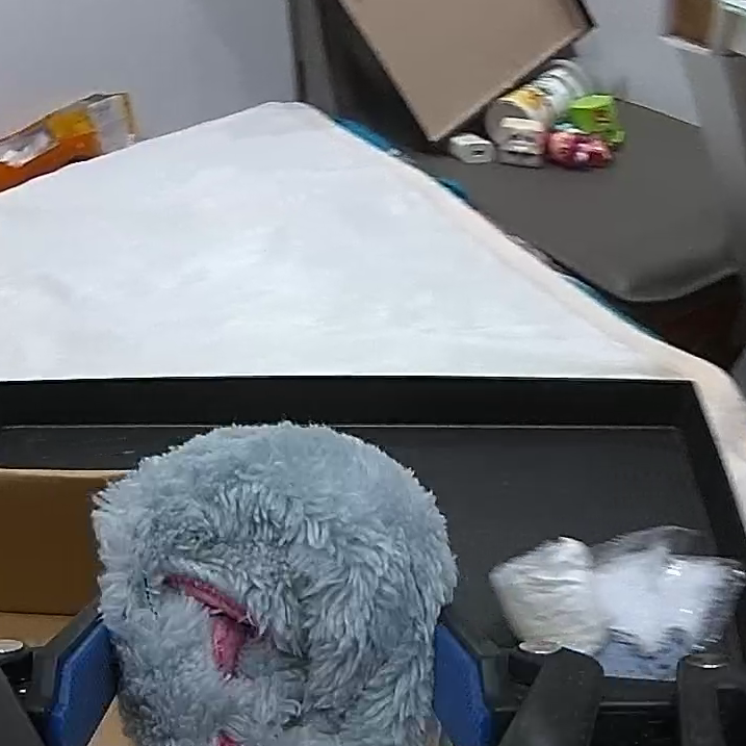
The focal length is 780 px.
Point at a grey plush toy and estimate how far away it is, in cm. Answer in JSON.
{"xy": [274, 623], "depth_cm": 11.2}
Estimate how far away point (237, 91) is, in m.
1.67
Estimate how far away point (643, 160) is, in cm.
73.5
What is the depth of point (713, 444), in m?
0.35
